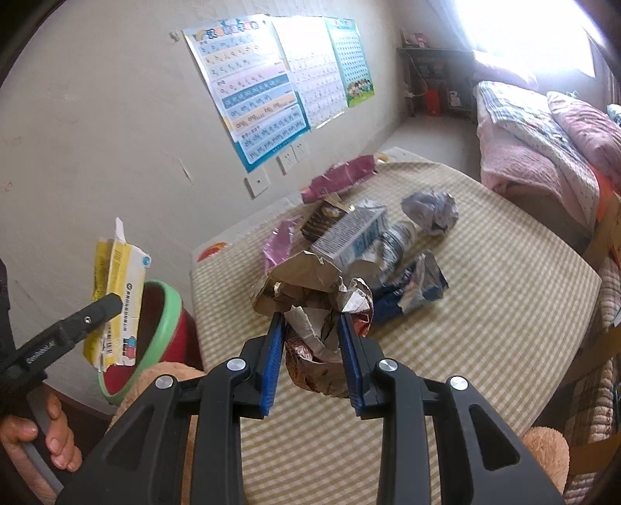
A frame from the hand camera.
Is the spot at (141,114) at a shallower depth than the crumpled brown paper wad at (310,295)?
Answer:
Nope.
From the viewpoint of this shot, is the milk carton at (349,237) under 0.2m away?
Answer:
Nope.
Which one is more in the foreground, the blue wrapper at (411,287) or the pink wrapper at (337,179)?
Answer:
blue wrapper
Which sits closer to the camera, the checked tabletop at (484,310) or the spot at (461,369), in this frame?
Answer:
spot at (461,369)
